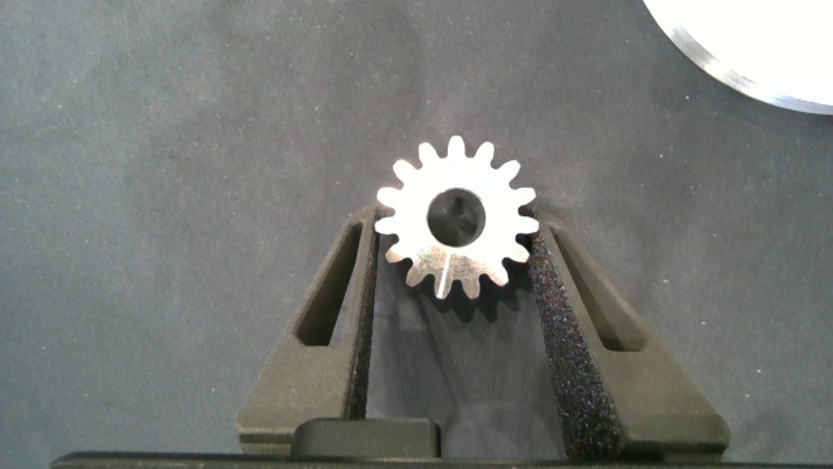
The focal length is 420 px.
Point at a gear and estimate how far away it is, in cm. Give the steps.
Position in the image: (456, 177)
Endpoints: (419, 154), (493, 281)
Span in pixels = √((493 - 419)² + (281 - 154)²) = 147 px
True span ≈ 4.0 cm
Distance = focal length × true span / span in pixels = 420 × 4.0 / 147 = 11.4 cm
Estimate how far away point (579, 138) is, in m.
0.135
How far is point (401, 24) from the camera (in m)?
0.136
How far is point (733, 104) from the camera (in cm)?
13.3
